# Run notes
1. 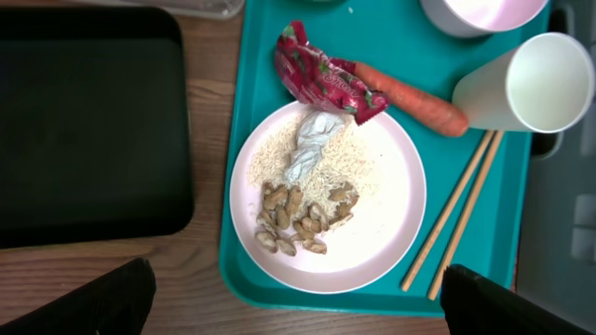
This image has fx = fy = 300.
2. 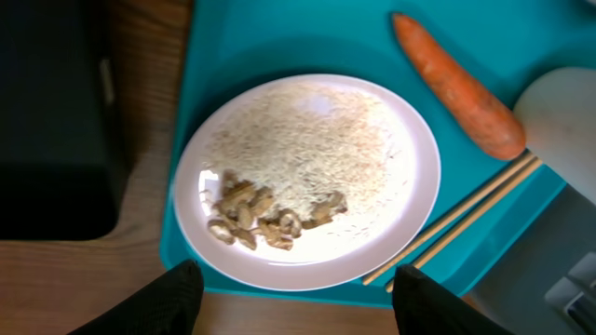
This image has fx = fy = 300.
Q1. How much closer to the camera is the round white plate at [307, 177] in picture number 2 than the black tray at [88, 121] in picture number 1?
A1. 6.7 cm.

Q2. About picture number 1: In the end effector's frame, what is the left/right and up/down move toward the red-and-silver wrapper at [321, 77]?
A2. 1.8 cm to the right, 3.2 cm up.

